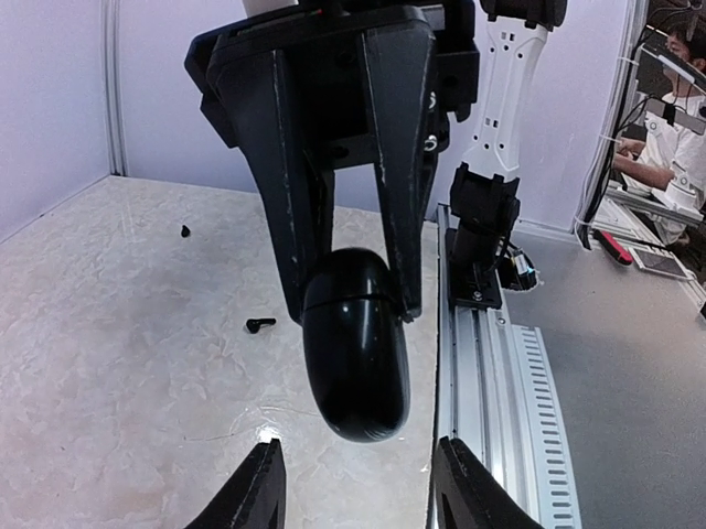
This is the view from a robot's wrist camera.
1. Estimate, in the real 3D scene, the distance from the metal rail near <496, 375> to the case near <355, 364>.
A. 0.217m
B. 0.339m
B.
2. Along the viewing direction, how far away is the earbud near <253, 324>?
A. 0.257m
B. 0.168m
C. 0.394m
C.
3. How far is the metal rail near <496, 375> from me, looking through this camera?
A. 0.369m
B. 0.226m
A.
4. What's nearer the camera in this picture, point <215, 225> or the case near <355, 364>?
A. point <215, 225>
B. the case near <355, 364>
B.
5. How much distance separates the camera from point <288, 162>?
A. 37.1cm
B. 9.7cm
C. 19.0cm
B.
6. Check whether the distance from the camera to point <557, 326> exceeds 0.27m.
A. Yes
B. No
A.
